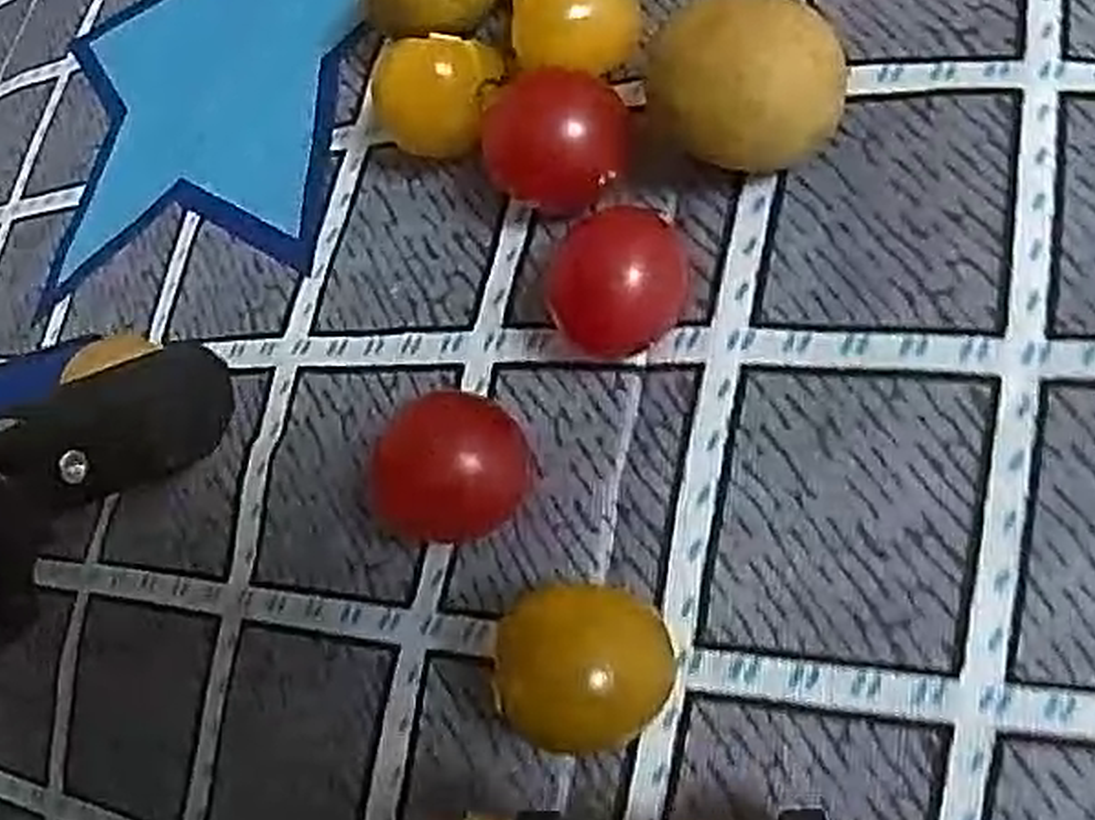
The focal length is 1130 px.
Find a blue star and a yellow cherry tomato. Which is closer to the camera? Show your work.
Blue star: pixel (216, 74), depth ≈ 21.5 cm
Yellow cherry tomato: pixel (583, 659), depth ≈ 13.2 cm
Comparison: 13.2 < 21.5
Answer: yellow cherry tomato
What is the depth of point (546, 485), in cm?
15.7
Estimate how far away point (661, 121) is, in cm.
14.8
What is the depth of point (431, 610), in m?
0.161
